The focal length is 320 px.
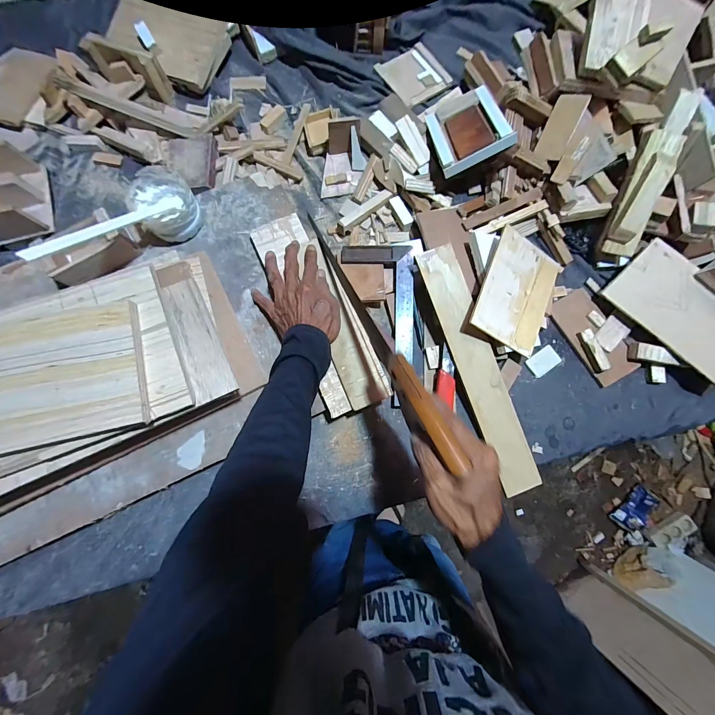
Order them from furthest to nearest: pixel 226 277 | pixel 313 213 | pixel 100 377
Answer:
pixel 313 213, pixel 226 277, pixel 100 377

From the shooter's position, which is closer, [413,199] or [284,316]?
[284,316]

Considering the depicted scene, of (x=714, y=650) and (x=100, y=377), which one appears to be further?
(x=714, y=650)

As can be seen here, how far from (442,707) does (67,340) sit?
48.2 centimetres

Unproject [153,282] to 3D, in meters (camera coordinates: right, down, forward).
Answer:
(-0.256, -0.094, 0.396)

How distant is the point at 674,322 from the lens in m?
0.481

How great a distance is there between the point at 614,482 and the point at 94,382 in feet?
5.144

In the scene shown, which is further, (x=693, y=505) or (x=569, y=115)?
(x=693, y=505)

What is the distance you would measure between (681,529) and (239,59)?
187.2cm

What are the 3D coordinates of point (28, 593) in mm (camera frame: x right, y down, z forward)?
(-462, 331, 445)

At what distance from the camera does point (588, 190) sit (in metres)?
0.512

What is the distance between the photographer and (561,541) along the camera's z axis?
1.147 meters

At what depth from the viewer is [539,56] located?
20.11 inches

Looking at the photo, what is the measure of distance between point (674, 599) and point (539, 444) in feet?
3.592

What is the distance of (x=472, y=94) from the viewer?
1.777ft

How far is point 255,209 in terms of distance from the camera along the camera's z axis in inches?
20.55

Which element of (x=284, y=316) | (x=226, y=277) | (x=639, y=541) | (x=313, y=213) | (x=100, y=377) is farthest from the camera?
(x=639, y=541)

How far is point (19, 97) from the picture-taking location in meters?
0.571

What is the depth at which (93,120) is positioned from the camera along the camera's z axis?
55.1 cm

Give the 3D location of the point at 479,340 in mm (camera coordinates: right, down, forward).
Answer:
(183, -26, 473)

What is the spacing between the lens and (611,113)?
0.514m

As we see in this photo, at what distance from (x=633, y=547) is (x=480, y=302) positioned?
4.174 feet

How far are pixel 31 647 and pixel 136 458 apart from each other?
1.458 m
